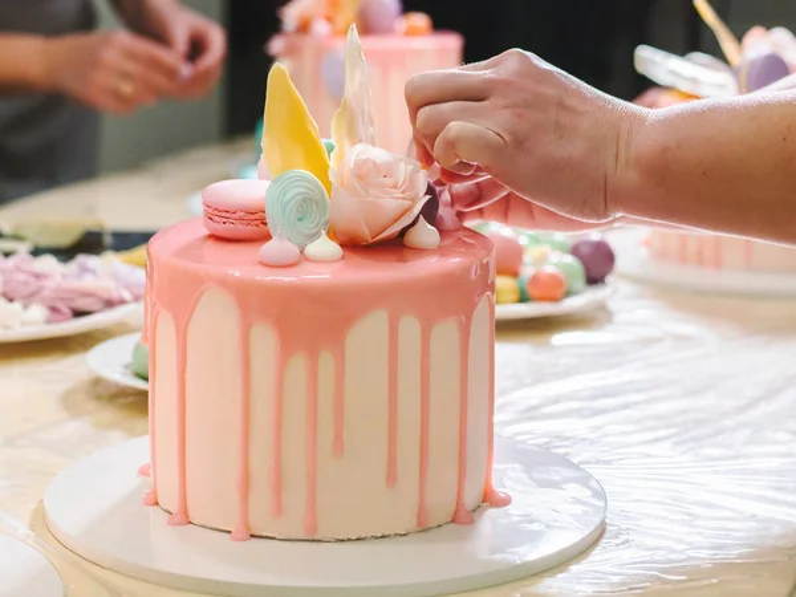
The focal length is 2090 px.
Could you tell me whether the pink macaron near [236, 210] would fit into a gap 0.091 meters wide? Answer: yes
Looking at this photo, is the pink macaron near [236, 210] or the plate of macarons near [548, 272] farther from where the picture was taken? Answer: the plate of macarons
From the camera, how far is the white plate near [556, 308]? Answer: ~155.7 centimeters
